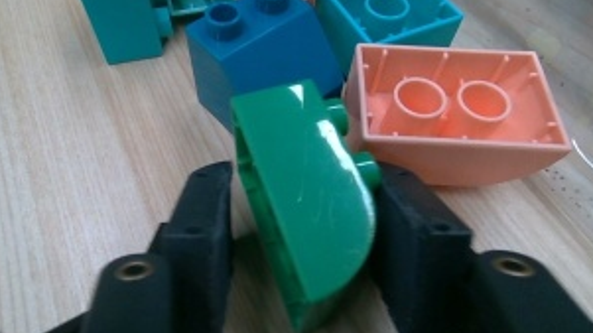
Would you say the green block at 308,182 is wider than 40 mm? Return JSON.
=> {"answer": false}
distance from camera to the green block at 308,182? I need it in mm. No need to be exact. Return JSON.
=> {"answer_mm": 79}
